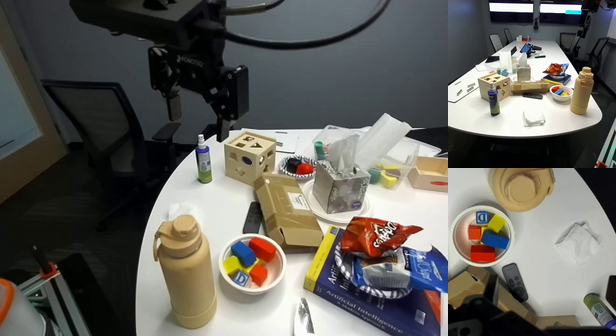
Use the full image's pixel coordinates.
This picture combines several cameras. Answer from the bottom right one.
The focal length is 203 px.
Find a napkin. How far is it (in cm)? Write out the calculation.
Position in the image: (578, 245)
Opposite edges: (565, 257), (591, 231)
Size in the image = √((591 − 565)² + (257 − 231)²) = 37 px
True size ≈ 11.0 cm
Depth = focal length × true size ÷ size in the image = 203 × 11.0 ÷ 37 = 60.4 cm
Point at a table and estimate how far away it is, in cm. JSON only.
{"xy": [551, 285], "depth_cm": 65.8}
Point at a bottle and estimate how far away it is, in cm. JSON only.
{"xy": [523, 188], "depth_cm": 26.9}
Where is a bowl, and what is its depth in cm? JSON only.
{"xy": [461, 241], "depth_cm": 52.1}
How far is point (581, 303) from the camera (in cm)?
70.9
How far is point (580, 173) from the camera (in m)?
1.241
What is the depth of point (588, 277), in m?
0.666
